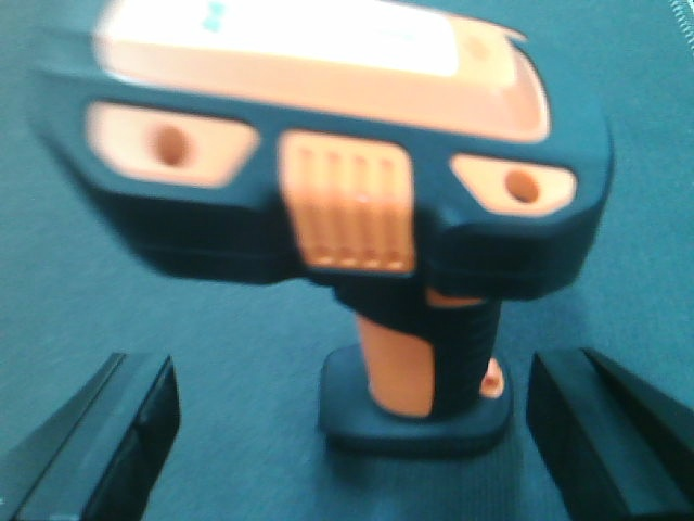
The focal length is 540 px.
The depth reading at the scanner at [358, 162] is 0.089 metres.
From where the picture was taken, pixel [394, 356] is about 0.168 metres away.
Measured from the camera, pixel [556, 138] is 0.097 metres away.
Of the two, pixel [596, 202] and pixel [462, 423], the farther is pixel [462, 423].
